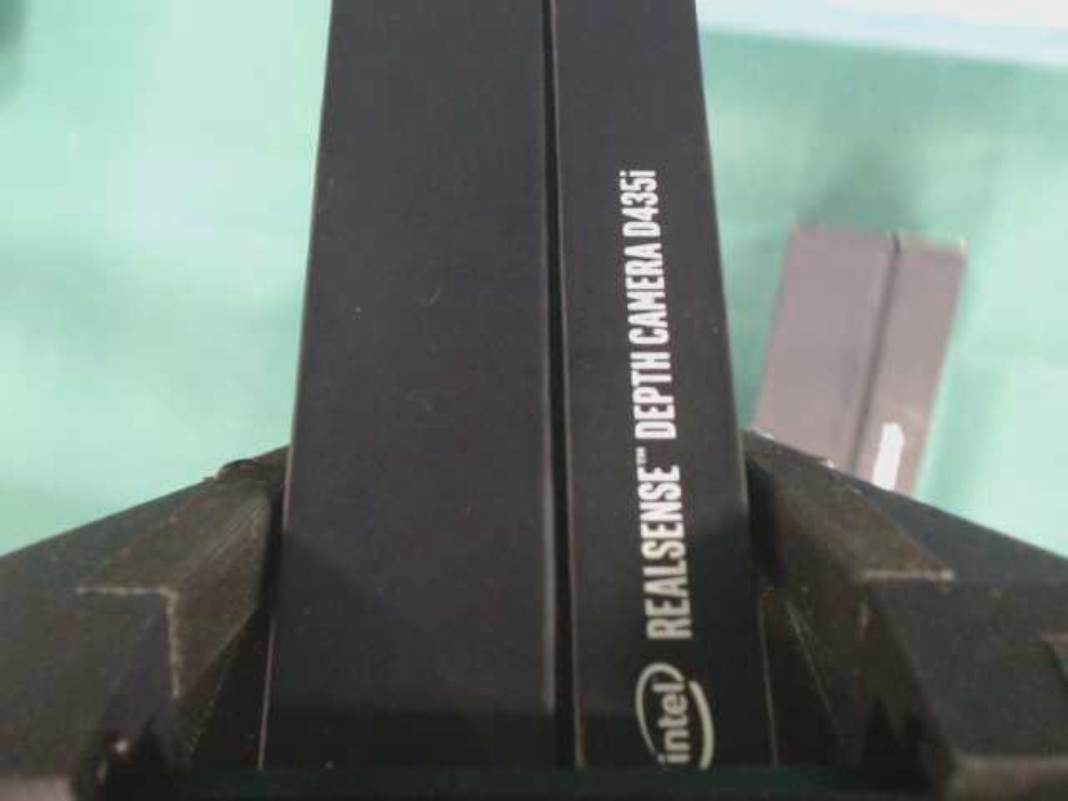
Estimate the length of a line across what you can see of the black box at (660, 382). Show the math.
True size: about 2.0 cm
Endpoints: (566, 386), (730, 380)
Apparent size = sqrt((730 - 566)^2 + (386 - 380)^2) = 164 px
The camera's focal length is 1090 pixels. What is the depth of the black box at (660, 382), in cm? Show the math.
Distance from the camera = focal length * true size / apparent size = 1090 * 2.0 / 164 = 13.3 cm
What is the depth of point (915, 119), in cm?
40.7
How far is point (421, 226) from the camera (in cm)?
13.7
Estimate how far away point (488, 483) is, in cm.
12.6
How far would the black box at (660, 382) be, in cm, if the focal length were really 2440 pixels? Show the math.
Distance from the camera = focal length * true size / apparent size = 2440 * 2.0 / 164 = 29.8 cm
